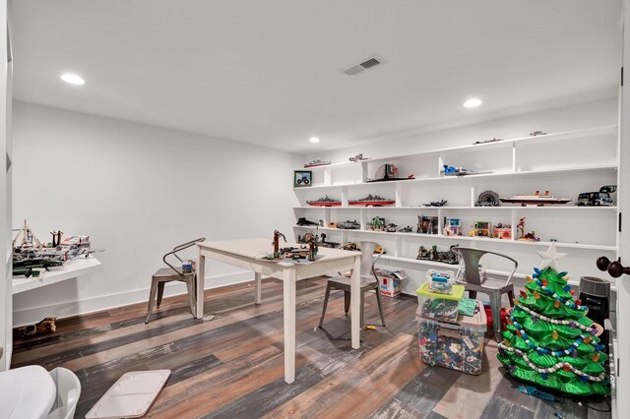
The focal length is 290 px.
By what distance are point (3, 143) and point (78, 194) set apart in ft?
9.64

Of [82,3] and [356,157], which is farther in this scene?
[356,157]

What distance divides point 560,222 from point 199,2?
384 centimetres

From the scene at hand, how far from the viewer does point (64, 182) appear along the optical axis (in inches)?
130

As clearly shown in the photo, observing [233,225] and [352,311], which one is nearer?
[352,311]

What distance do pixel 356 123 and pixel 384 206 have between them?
1.33 meters

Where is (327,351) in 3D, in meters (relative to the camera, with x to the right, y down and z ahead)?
(0.11, 1.23, 2.52)

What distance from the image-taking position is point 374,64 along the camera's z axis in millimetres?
2252

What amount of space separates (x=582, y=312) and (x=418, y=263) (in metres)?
2.08

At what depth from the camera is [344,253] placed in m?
2.55

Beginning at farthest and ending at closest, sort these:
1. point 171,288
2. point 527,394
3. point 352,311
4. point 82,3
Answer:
point 171,288
point 352,311
point 527,394
point 82,3

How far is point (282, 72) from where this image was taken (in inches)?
94.5

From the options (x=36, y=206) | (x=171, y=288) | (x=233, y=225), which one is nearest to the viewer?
(x=36, y=206)

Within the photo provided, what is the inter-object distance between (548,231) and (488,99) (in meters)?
1.60

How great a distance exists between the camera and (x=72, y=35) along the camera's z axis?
189cm

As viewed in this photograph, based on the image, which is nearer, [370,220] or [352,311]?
[352,311]

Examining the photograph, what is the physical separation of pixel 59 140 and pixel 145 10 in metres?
2.54

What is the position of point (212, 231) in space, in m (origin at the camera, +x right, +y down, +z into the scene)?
(-1.60, 0.35, 4.55)

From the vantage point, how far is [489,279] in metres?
3.13

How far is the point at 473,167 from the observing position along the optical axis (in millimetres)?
3732

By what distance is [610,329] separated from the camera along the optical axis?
2016 mm

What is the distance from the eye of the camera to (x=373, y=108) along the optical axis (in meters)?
3.25

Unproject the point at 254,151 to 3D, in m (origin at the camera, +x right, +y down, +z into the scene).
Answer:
(-1.05, -1.00, 5.07)
